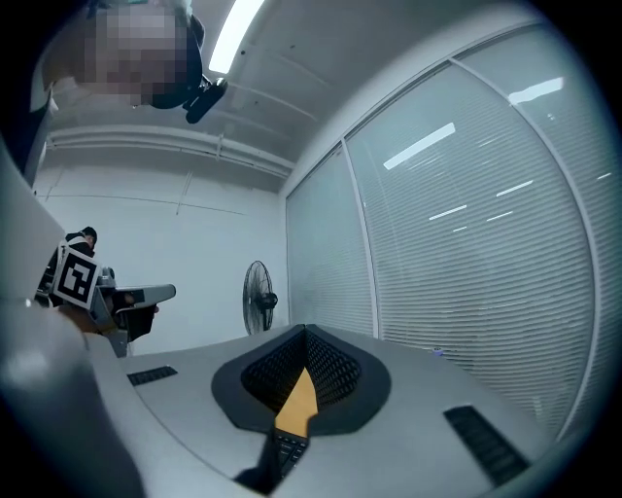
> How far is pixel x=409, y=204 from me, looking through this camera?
655 mm
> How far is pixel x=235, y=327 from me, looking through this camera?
1267 mm
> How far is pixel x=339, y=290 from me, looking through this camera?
1001 mm
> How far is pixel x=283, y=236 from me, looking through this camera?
1767 mm
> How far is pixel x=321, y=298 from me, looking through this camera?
1147 mm
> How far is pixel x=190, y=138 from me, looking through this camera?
1093 mm
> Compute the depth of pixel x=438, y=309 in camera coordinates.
494 mm
